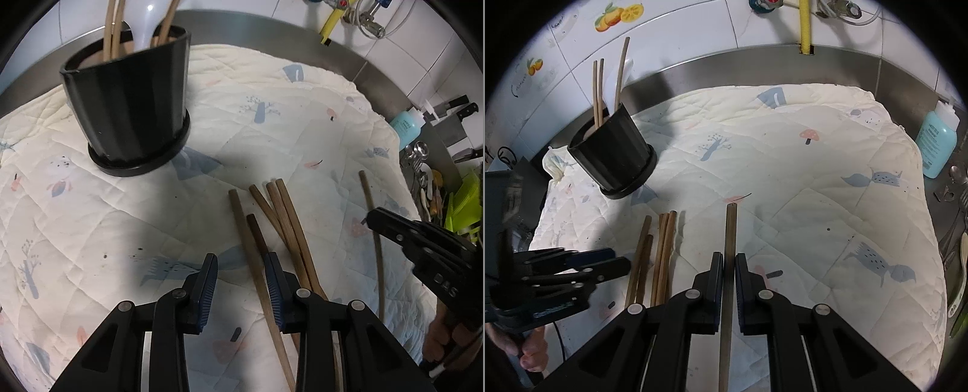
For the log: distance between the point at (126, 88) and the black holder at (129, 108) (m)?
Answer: 0.017 m.
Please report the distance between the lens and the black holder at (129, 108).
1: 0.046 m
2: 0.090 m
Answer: 2
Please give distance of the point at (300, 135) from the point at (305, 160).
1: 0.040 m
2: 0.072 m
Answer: 1
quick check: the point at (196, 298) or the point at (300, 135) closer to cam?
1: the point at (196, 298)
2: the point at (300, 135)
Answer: 1
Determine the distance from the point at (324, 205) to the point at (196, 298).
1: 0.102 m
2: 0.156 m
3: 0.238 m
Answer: 2
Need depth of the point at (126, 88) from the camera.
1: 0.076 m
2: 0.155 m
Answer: 1
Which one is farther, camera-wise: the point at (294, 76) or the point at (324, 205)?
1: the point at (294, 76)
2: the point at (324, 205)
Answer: 1
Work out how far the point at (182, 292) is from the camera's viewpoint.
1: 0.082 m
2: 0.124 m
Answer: 1
